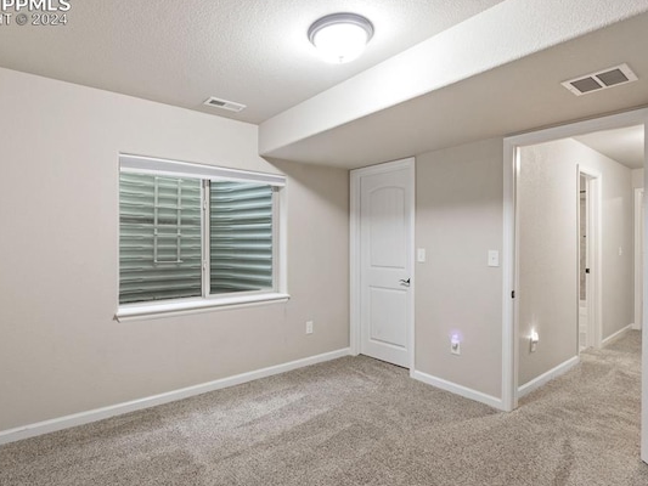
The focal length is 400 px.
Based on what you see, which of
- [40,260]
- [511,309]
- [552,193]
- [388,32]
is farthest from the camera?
[552,193]

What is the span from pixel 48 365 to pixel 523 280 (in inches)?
137

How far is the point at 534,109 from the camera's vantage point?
241cm

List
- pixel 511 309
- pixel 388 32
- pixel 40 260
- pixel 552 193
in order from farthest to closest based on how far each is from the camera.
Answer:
pixel 552 193, pixel 511 309, pixel 40 260, pixel 388 32

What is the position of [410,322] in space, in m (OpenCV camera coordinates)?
(0.80, 0.74, 3.75)

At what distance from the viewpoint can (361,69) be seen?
8.01ft

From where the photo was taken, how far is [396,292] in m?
4.00

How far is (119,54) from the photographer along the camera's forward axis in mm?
2184

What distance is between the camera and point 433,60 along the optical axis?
2.07m

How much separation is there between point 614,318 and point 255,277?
4399 millimetres

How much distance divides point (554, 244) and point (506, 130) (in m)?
1.38

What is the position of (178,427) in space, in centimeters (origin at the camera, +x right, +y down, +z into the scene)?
(-99, 124, 264)

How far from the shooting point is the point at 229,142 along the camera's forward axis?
3377 millimetres

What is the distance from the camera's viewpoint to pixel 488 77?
1.93 meters

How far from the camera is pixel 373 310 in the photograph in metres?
4.22

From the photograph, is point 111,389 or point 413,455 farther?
point 111,389

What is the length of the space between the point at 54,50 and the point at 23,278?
4.52 ft

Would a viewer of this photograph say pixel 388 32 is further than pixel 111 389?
No

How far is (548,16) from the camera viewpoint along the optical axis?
1638mm

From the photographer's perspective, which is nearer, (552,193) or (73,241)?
(73,241)

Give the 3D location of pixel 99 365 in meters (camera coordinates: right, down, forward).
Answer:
(-1.58, 0.86, 2.71)

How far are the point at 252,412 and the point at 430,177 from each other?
2.42m

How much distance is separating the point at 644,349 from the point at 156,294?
3.42 metres
